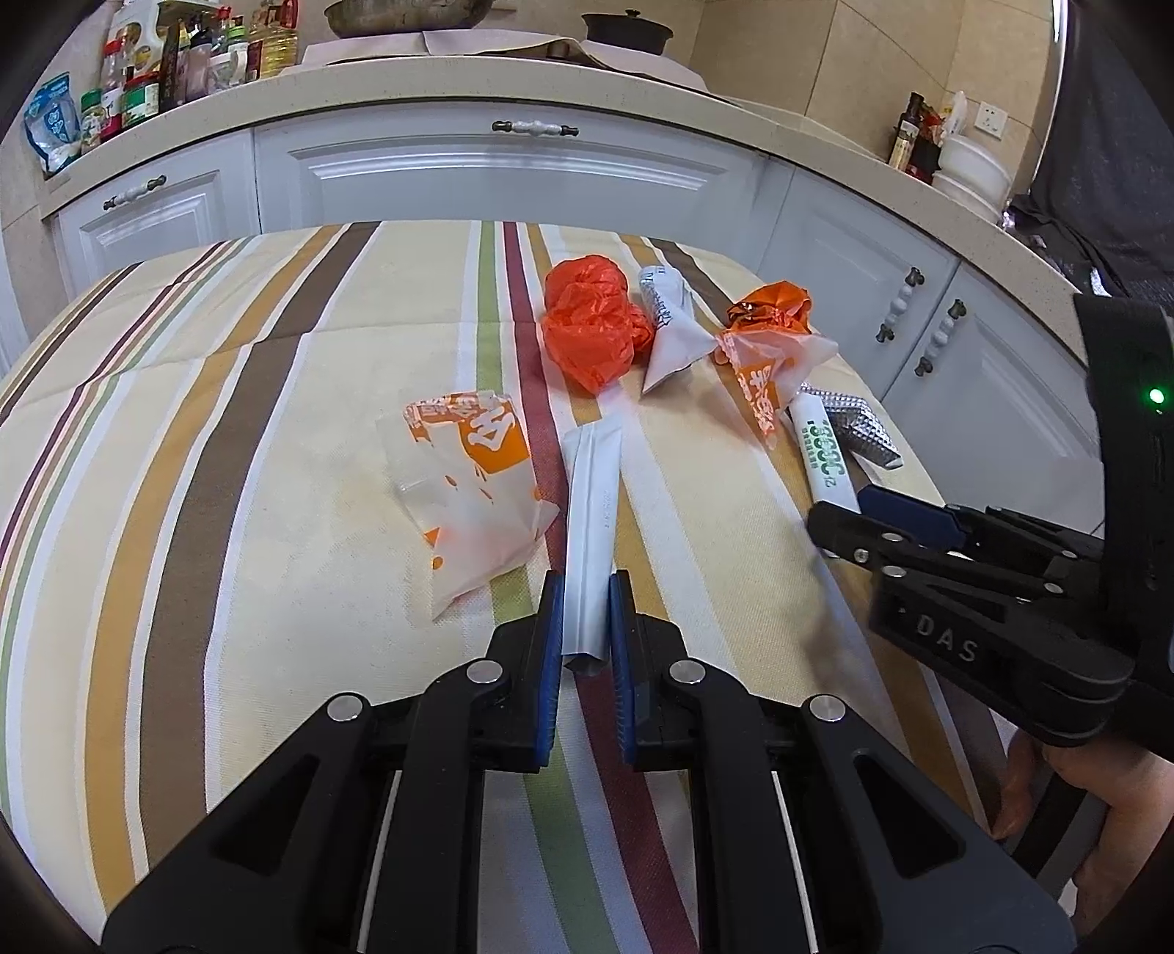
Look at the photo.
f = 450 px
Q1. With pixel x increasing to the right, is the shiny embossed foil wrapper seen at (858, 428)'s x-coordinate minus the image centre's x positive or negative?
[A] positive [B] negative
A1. [A]

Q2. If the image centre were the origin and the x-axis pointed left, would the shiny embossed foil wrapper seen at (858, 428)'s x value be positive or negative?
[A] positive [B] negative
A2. [B]

